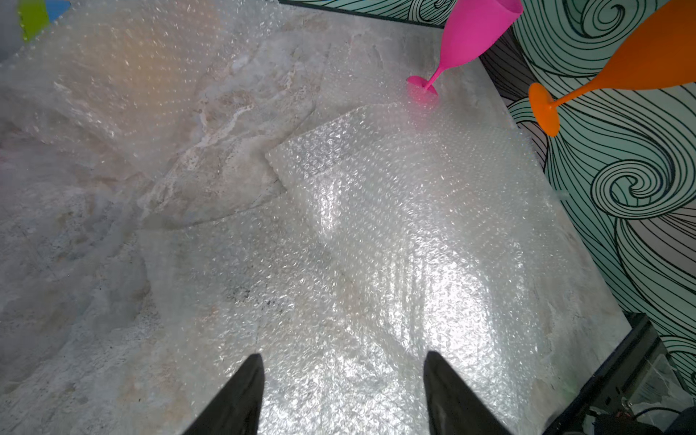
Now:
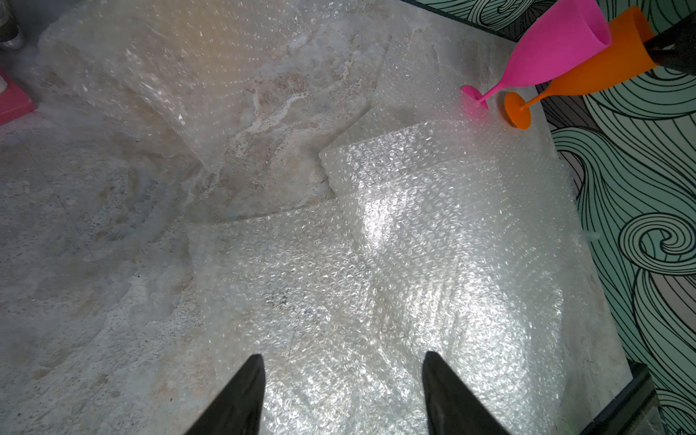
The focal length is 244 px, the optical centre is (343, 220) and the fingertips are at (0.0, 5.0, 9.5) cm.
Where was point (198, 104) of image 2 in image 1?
[131, 122]
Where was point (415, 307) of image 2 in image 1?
[375, 281]
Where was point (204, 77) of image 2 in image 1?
[136, 98]
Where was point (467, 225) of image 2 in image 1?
[408, 194]
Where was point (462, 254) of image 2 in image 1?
[408, 222]
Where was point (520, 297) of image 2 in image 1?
[472, 253]
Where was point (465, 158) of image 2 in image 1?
[398, 133]
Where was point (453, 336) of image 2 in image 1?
[413, 302]
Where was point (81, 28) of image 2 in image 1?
[13, 71]
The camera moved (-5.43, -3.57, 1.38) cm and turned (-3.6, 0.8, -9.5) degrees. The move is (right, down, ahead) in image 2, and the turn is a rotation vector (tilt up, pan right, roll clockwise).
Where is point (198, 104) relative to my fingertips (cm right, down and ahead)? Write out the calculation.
Same point in image 1: (131, 122)
Lens distortion: small
Corrected for the turn = (131, 122) rotated by (3.6, -0.8, 9.5) degrees = (139, 66)
Shift in x = 139 − 198 = -59 px
Pixels from centre = 139 − 343 = -204 px
Depth = (focal length × move right − pixels from centre × move ahead) / shift = (244 × (-5.43) − (-204) × 1.38) / (-59) = (-1324.92 − (-281.52)) / (-59) = -1043.4 / (-59) = 17.7 cm
Right of the camera ≈ -10.6 cm
Down from the camera ≈ -7.9 cm
Offset = (right, down, depth) − fingertips = (-10.6, -7.9, 17.7) − (0.0, 5.0, 9.5) = (-10.6, -12.9, 8.2) cm
Between the fingers? no
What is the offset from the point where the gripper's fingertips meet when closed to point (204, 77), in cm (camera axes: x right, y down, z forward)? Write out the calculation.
Same point in image 1: (136, 98)
Lens distortion: small
Corrected for the turn = (136, 98) rotated by (3.6, -0.8, 9.5) degrees = (147, 42)
Shift in x = 147 − 204 = -57 px
Pixels from centre = 147 − 343 = -196 px
Depth = (focal length × move right − pixels from centre × move ahead) / shift = (244 × (-5.43) − (-196) × 1.38) / (-57) = (-1324.92 − (-270.48)) / (-57) = -1054.44 / (-57) = 18.5 cm
Right of the camera ≈ -10.6 cm
Down from the camera ≈ -10.3 cm
Offset = (right, down, depth) − fingertips = (-10.6, -10.3, 18.5) − (0.0, 5.0, 9.5) = (-10.6, -15.3, 9.0) cm
Between the fingers? no
